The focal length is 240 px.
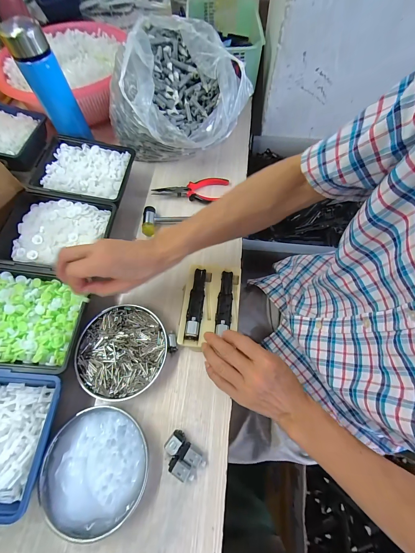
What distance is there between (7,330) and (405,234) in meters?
0.498

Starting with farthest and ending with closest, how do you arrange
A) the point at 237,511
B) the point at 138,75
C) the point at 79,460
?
the point at 237,511 > the point at 138,75 > the point at 79,460

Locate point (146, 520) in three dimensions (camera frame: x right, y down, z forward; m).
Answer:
(-0.074, 0.297, 0.289)

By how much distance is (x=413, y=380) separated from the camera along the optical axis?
0.816ft

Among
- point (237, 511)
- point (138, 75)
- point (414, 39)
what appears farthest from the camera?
point (237, 511)

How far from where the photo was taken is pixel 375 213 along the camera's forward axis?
251 mm

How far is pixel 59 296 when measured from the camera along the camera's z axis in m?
0.367

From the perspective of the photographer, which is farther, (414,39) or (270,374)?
(414,39)

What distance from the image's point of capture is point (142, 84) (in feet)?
1.331

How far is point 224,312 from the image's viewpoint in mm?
382

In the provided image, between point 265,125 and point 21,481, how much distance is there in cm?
84.3

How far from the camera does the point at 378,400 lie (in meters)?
0.267

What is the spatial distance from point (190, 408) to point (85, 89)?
0.659 meters

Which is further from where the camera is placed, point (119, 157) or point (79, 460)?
point (119, 157)

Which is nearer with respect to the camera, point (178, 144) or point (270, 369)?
point (270, 369)

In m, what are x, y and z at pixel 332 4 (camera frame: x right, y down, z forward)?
(0.239, -0.519, 0.455)

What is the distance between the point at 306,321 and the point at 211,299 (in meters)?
0.165

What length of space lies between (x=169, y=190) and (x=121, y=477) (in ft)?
1.550

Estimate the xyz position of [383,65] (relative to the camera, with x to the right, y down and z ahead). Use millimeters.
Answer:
(381, -456, 515)

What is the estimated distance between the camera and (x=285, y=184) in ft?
1.039

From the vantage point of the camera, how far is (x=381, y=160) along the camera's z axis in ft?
0.778

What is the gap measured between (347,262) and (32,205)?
0.516m

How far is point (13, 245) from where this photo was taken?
0.394m
